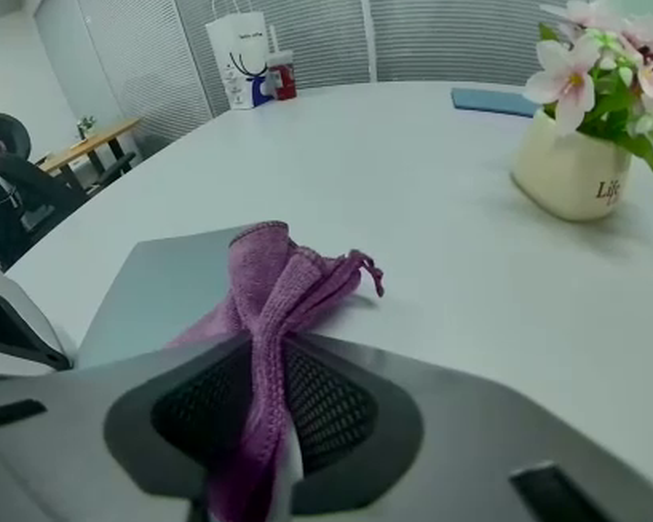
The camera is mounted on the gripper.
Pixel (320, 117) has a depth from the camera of 446 mm.
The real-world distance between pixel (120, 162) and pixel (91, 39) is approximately 1745 mm.
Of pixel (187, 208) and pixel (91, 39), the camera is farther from pixel (91, 39).
